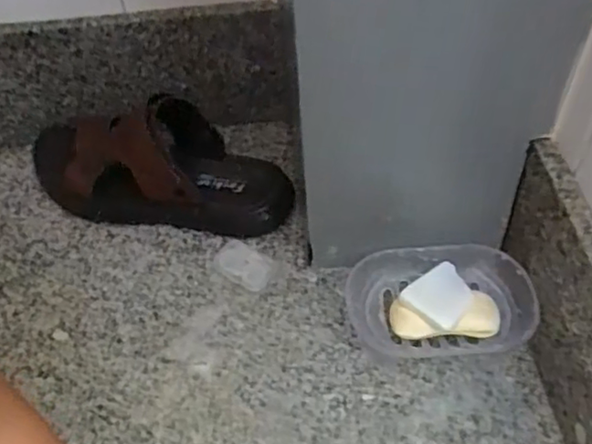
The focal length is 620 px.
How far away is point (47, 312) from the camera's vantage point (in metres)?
0.579

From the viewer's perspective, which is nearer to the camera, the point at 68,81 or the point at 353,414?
the point at 353,414

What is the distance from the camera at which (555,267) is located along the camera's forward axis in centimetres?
47.5

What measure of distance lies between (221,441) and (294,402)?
68 mm

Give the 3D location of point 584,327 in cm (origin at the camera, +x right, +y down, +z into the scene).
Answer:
(20.2, 7.4, 43.7)

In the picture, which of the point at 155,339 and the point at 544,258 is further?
the point at 155,339

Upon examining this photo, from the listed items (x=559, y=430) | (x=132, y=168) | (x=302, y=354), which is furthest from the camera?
(x=132, y=168)

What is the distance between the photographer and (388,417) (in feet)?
1.667

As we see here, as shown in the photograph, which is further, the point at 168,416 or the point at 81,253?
the point at 81,253

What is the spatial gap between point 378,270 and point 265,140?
0.250 meters

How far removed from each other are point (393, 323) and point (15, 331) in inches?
13.61

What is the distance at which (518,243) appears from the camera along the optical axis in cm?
53.5

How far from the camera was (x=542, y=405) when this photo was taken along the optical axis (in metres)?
0.513

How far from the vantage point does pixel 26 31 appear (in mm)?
613

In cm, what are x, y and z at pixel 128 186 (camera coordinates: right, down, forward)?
(-16.8, -3.5, 61.5)

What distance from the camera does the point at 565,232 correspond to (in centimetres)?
45.8

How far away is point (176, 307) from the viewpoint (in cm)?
57.9

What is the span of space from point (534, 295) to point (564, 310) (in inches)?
1.99

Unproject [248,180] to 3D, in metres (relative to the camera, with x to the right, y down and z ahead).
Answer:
(-0.048, -0.043, 0.636)

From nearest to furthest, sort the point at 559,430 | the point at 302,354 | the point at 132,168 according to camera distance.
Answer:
the point at 559,430, the point at 302,354, the point at 132,168

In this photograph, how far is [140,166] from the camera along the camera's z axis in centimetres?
62.1

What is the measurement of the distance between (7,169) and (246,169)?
0.909ft

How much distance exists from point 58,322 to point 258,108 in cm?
31.9
